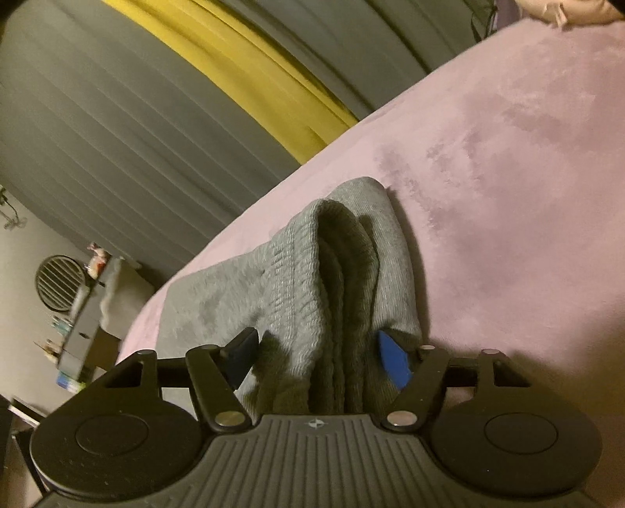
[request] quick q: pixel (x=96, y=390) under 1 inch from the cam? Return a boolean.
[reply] False
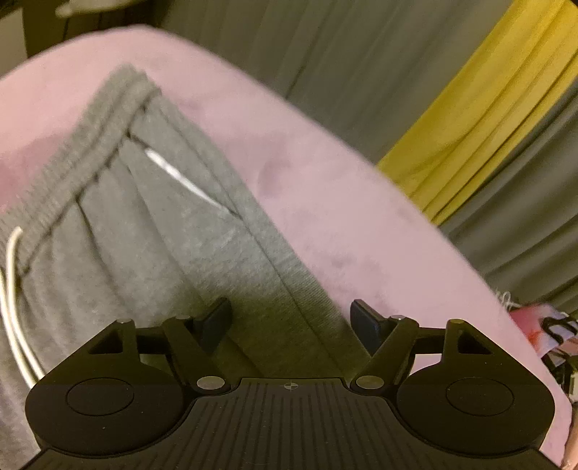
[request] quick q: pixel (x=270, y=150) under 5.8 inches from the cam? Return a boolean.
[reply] False
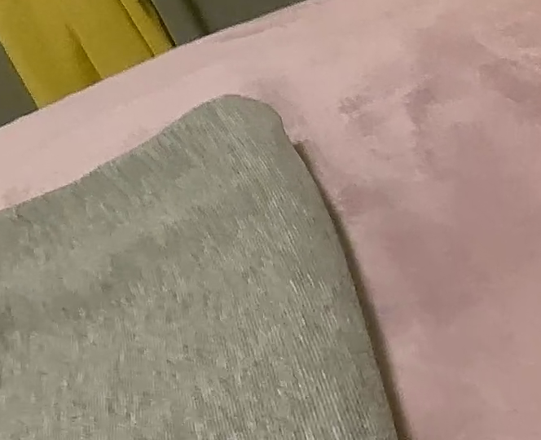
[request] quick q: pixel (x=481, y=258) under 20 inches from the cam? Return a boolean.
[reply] True
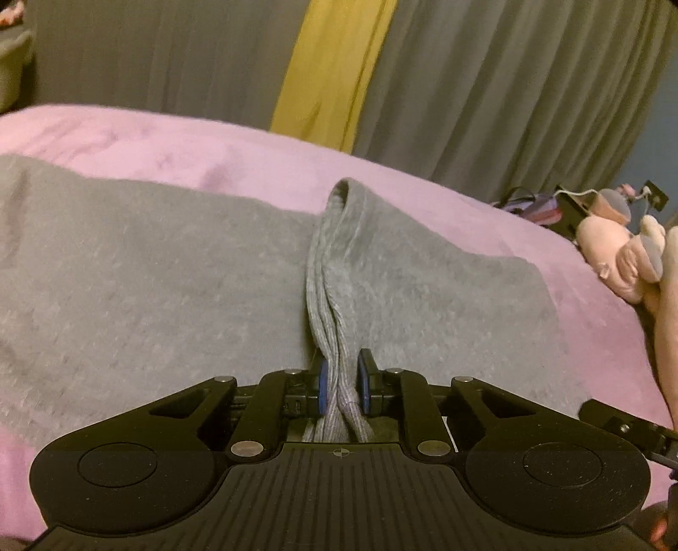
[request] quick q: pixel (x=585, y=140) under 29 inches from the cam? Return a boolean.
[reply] False
